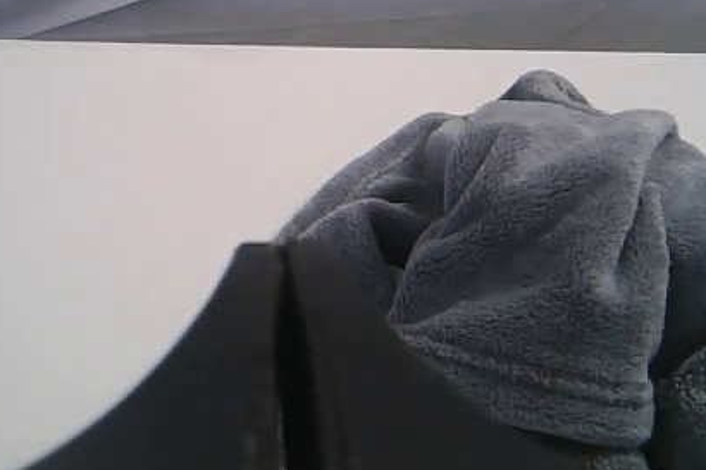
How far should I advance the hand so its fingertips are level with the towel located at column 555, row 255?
About 16.4 centimetres.

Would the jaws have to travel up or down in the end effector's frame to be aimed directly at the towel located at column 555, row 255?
Down.

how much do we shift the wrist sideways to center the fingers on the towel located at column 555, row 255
9.8 centimetres right.

